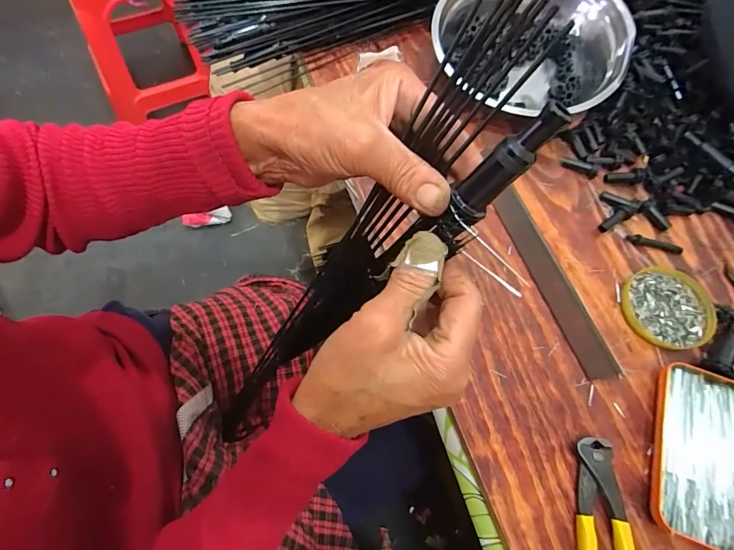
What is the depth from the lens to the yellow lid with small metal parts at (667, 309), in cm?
40.0
